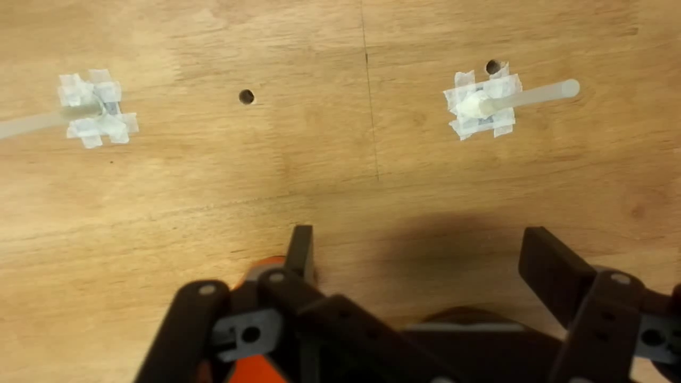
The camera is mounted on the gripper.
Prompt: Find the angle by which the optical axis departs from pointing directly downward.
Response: 18 deg

